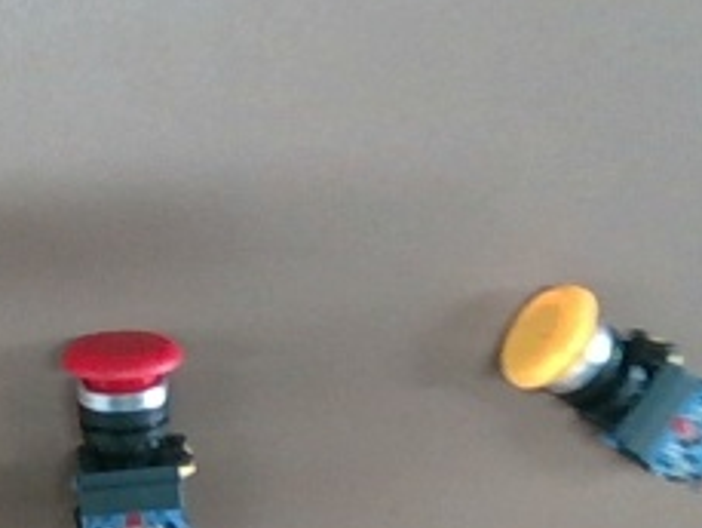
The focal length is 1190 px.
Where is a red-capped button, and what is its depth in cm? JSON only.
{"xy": [108, 360], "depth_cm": 37.5}
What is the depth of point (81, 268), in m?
0.388
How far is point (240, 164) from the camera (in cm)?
38.6
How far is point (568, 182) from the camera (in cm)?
40.2
